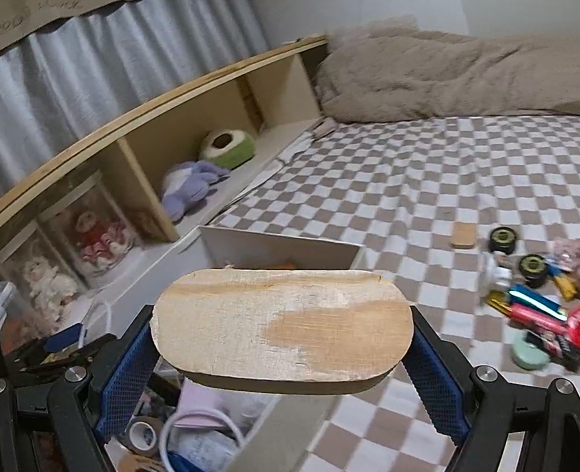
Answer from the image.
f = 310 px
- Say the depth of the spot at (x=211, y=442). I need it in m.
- Estimated at 0.222 meters.
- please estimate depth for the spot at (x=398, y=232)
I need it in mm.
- It's 493 millimeters away.
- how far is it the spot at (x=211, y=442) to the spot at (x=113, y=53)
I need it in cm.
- Close to 100.9 centimeters.
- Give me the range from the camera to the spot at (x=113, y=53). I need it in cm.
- About 72.7 centimeters.
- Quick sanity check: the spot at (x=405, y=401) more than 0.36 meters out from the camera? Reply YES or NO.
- NO
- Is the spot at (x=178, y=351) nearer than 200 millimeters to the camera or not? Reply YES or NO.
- YES
